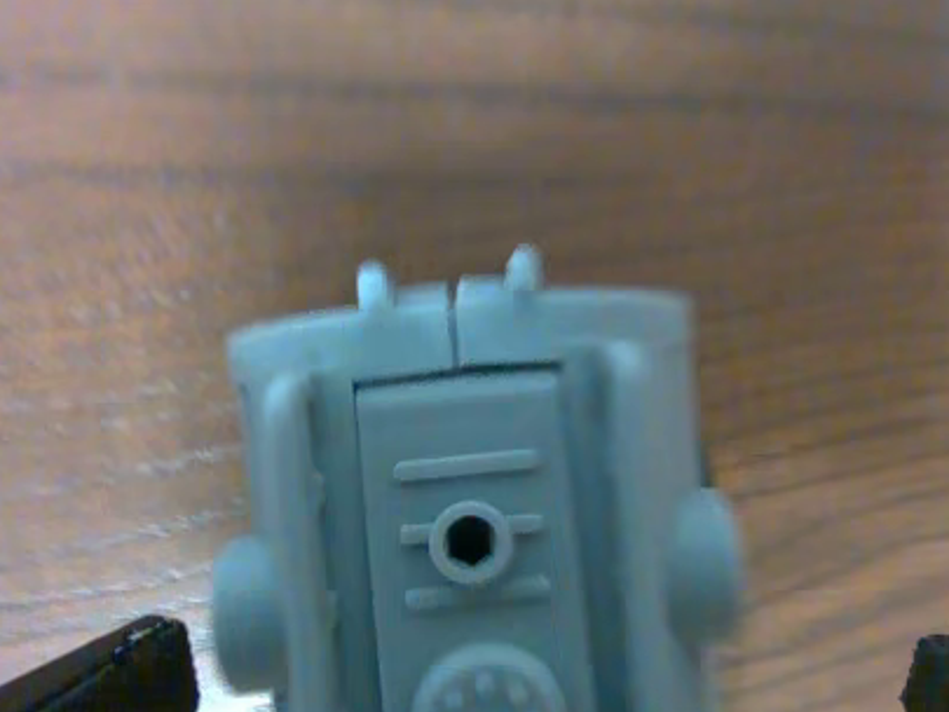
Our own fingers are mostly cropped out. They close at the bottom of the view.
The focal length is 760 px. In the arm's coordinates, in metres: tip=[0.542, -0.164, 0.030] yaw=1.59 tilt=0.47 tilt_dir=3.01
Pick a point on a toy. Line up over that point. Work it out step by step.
Toy: at (481, 584)
Spot straight below the gripper: (542, 688)
Gap right in the picture ≈ -0.007 m
Gap up in the picture ≈ 0.019 m
Picture right, in the arm's axes = (cos(yaw), sin(yaw)) = (cos(1.59), sin(1.59)) = (-0.019, 1.000)
Picture up, in the arm's axes = (-sin(yaw), cos(yaw)) = (-1.000, -0.019)
Move = gap right * picture right + gap up * picture up = -0.007 * (-0.019, 1.000) + 0.019 * (-1.000, -0.019) = (-0.019, -0.007) m
Target = tip + move = (0.542, -0.164) + (-0.019, -0.007) = (0.523, -0.171) m
Distance to move = sqrt((-0.019)^2 + (-0.007)^2) = 0.02025 m
Lined up before moving (within 0.02 m)? 0.02025 >= 0.02, so no
